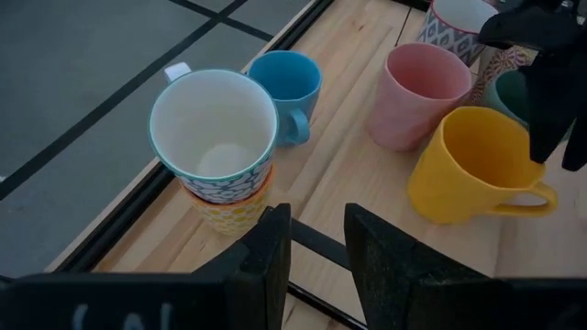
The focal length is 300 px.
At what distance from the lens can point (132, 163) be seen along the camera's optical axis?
1.34 m

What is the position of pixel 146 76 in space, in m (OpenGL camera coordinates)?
(-0.826, 0.504, -1.633)

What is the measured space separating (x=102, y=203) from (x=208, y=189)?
128.4cm

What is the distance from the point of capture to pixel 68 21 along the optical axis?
1.85m

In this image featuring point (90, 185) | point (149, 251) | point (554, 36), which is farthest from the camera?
point (90, 185)

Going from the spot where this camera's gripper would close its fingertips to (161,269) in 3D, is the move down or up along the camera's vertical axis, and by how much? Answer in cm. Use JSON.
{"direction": "down", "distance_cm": 8.9}

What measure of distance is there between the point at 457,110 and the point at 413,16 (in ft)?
1.41

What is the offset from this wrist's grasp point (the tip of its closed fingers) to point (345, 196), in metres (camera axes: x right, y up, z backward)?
(0.044, -0.013, -0.215)

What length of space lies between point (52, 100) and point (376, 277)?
194.9 cm

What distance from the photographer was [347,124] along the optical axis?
43.4 centimetres

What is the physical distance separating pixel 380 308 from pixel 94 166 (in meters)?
1.56

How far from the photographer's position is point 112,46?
5.749 ft

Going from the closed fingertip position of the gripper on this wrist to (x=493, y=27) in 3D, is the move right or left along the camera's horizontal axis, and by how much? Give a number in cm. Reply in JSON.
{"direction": "right", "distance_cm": 13.7}

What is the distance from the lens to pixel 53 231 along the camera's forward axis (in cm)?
116.2

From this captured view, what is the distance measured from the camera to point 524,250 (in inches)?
13.89

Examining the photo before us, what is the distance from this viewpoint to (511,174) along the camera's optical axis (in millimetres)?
283

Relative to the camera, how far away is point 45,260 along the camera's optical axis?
1103 mm

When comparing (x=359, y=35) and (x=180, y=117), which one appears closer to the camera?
(x=180, y=117)

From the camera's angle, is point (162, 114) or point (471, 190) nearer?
point (162, 114)

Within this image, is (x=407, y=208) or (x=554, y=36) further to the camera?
(x=407, y=208)

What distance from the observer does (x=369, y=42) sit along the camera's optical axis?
541mm

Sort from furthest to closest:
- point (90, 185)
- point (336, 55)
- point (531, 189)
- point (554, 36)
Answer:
point (90, 185), point (336, 55), point (531, 189), point (554, 36)

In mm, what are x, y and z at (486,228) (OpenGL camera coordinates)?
(207, -66, -319)

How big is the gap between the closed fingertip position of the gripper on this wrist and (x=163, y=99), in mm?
148

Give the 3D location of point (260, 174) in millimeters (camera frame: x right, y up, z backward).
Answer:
(-25, -5, -216)

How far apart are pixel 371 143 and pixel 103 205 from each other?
4.123 feet

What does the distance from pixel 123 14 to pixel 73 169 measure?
118.8cm
